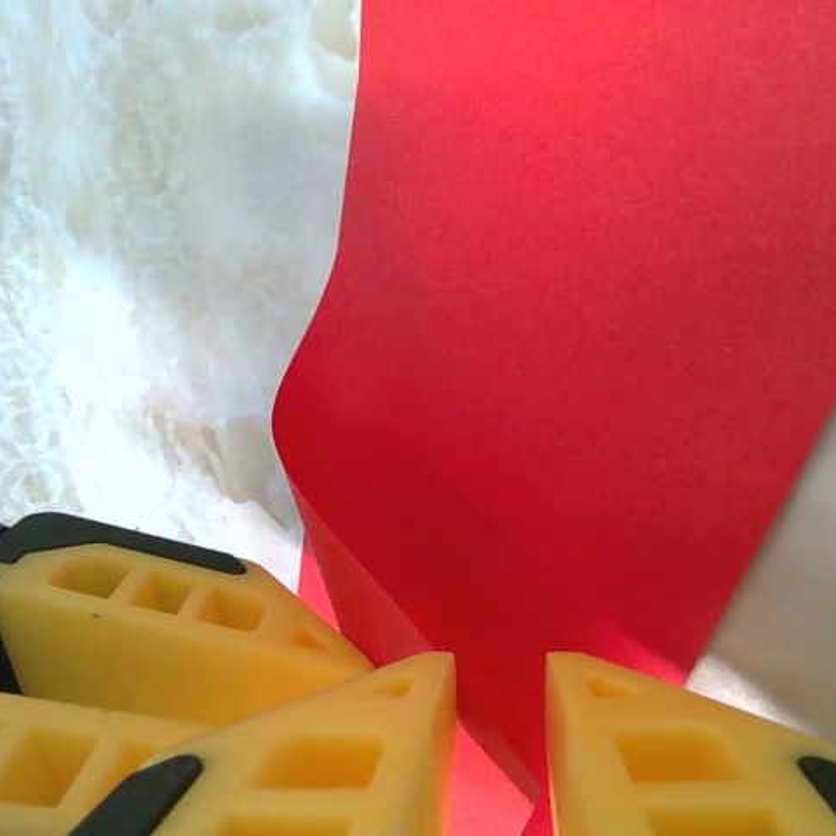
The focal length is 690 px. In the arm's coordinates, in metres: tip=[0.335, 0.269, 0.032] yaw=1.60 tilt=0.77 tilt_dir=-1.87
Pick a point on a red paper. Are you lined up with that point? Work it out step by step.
Red paper: pixel (634, 222)
Spot straight below the gripper: (591, 627)
Error right in the image ≈ 0.006 m
Error up in the image ≈ 0.061 m
Image right, in the arm's axes = (cos(yaw), sin(yaw)) = (cos(1.60), sin(1.60)) = (-0.029, 1.000)
Image up, in the arm's axes = (-sin(yaw), cos(yaw)) = (-1.000, -0.029)
Move = error right × image right + error up × image up = 0.006 × (-0.029, 1.000) + 0.061 × (-1.000, -0.029) = (-0.061, 0.004) m
Goal = tip + move = (0.335, 0.269) + (-0.061, 0.004) = (0.274, 0.273) m
Length of the move = √((-0.061)² + 0.004²) = 0.061 m
Lined up (within 0.02 m)? 0.061 ≥ 0.02, so no
